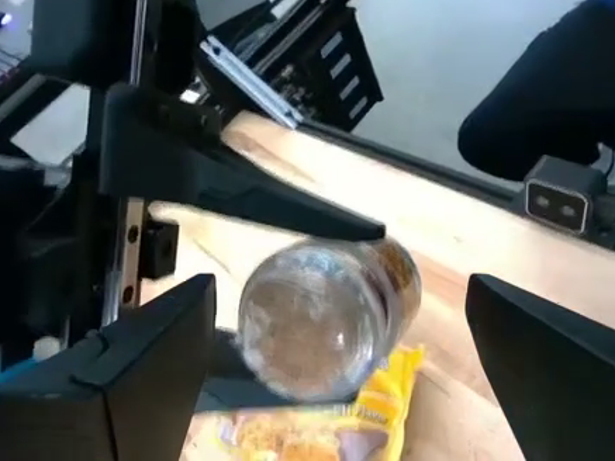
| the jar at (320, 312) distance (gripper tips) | 9 millimetres |
